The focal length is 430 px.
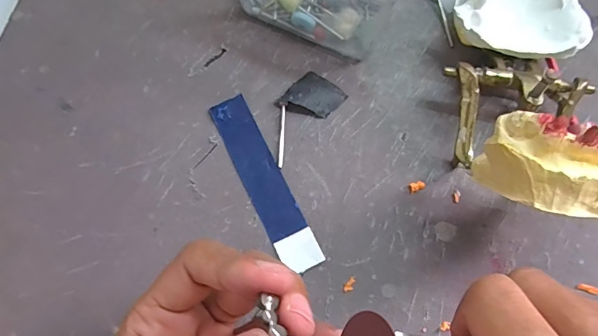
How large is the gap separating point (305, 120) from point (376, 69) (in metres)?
0.05

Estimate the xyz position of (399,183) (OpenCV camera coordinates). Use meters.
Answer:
(0.055, 0.008, 0.231)

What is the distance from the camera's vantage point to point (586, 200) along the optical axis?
0.16 meters

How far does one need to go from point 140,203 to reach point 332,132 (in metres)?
0.11

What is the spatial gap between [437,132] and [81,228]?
0.20m

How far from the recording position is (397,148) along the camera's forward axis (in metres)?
0.24

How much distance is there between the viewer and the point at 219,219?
0.732 ft

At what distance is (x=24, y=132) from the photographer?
0.776 ft

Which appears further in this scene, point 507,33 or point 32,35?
point 32,35

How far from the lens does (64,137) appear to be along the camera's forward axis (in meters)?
0.23

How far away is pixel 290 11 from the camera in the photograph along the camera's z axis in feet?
0.80

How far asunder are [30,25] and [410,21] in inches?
9.05

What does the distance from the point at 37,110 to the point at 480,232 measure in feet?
0.83

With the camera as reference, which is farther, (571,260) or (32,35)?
(32,35)

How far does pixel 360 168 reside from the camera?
0.23 metres

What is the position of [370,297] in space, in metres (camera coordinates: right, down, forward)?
(0.036, 0.065, 0.214)

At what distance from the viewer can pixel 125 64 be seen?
0.25 m

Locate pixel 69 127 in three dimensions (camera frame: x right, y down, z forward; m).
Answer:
(-0.128, -0.023, 0.237)

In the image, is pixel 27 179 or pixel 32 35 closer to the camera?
pixel 27 179

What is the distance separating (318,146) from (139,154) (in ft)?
0.32

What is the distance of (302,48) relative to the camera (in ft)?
0.84
